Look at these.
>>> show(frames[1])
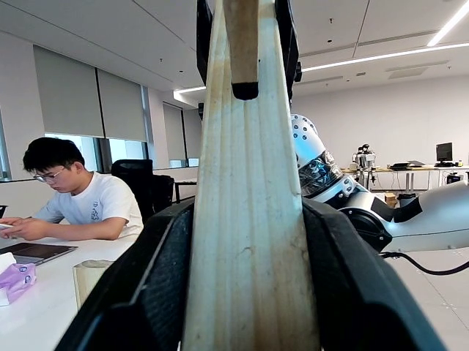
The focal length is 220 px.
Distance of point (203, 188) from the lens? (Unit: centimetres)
8.2

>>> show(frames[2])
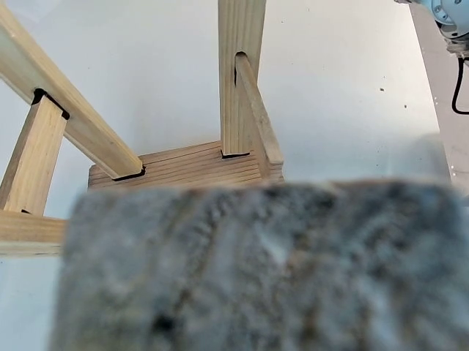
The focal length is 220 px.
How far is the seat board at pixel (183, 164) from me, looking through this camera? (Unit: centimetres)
26.5

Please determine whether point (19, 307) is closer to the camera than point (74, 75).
Yes

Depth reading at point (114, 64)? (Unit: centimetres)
40.2

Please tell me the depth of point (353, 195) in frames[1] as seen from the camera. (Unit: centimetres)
27.9

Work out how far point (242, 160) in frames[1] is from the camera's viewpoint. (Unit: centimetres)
8.5

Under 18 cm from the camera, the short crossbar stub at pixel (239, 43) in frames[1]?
Yes

